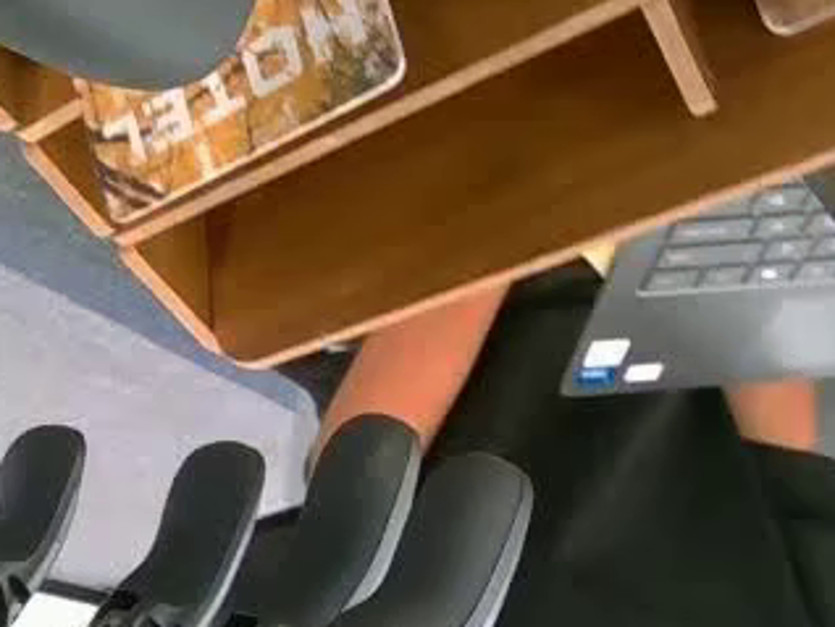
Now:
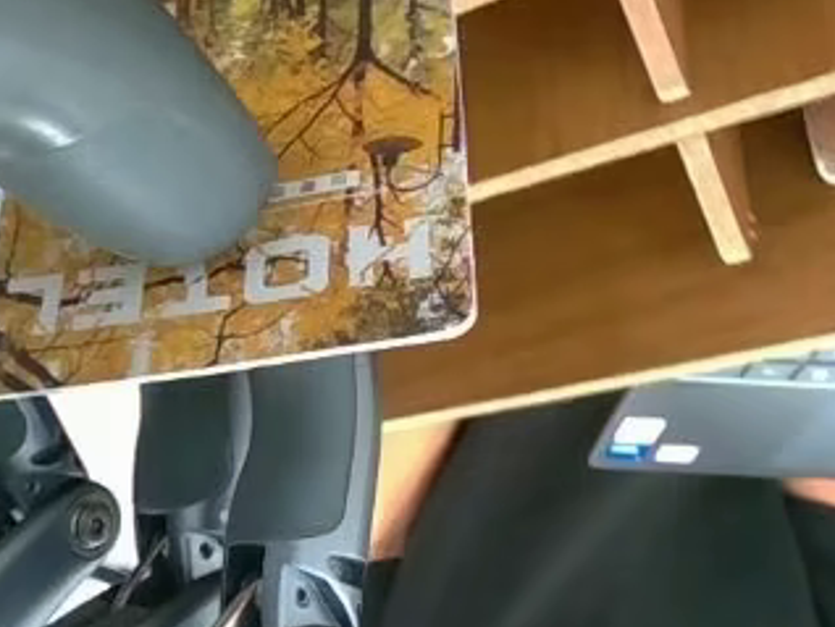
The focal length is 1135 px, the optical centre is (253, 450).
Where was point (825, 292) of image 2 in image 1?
[784, 129]
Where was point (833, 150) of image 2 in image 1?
[776, 3]
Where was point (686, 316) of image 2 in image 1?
[667, 170]
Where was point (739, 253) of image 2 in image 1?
[706, 104]
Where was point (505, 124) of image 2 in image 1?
[489, 14]
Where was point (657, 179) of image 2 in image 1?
[628, 55]
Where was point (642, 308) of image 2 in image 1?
[623, 169]
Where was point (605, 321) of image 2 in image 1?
[591, 187]
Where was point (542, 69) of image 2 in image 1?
out of view
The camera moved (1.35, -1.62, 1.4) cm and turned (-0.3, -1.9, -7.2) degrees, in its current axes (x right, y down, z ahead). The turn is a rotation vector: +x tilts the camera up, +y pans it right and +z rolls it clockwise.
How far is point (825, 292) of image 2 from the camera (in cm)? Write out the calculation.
In image 1: (784, 129)
Lens distortion: small
With the camera's turn undone = (784, 129) rotated by (0.3, 1.9, 7.2) degrees = (869, 190)
Parallax in y = 190 − 292 = -102 px
Pixels from centre = 190 − 450 = -260 px
Depth = (focal length × move down − pixels from centre × move ahead) ÷ parallax = (1135 × (-1.62) − (-260) × 1.4) ÷ (-102) = (-1838.7 − (-364)) ÷ (-102) = -1474.7 ÷ (-102) = 14.5 cm
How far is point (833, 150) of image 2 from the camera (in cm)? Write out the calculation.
In image 1: (776, 3)
Lens distortion: small
With the camera's turn undone = (776, 3) rotated by (0.3, 1.9, 7.2) degrees = (877, 61)
Parallax in y = 61 − 150 = -89 px
Pixels from centre = 61 − 450 = -389 px
Depth = (focal length × move down − pixels from centre × move ahead) ÷ parallax = (1135 × (-1.62) − (-389) × 1.4) ÷ (-89) = (-1838.7 − (-544.6)) ÷ (-89) = -1294.1 ÷ (-89) = 14.5 cm
